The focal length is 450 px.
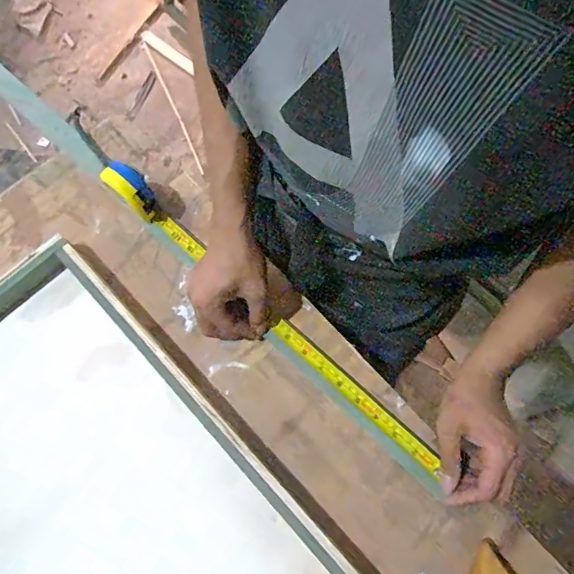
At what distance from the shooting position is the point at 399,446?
1.541ft

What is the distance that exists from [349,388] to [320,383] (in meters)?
0.033

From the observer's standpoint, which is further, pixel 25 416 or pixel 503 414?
pixel 25 416

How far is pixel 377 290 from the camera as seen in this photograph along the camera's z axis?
470mm

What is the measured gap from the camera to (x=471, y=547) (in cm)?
44.0

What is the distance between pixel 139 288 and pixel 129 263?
35 millimetres

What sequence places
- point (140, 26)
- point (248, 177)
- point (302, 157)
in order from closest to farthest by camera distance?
point (302, 157) < point (248, 177) < point (140, 26)

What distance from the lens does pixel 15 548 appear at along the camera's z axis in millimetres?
478

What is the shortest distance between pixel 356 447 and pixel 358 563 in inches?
4.24

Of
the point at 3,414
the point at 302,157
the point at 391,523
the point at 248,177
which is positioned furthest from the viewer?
the point at 3,414

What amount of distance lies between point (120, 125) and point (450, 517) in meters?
1.617

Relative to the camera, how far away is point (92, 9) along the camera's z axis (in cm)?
181.9

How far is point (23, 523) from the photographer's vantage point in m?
0.487

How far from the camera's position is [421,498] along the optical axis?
1.507 ft

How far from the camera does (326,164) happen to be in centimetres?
33.5

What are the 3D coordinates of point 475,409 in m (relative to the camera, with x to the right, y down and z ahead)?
(0.185, 0.121, 0.441)

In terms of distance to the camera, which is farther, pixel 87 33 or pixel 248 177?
pixel 87 33

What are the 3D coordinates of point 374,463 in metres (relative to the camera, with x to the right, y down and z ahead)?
(0.092, 0.186, 0.473)

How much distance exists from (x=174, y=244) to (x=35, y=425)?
0.259 metres

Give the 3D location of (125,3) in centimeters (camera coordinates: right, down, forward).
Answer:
(-64.5, -113.4, 179.5)

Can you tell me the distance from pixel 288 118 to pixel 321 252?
15.2cm

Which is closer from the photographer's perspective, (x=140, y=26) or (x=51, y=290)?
(x=51, y=290)

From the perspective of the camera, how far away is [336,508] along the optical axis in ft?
1.505
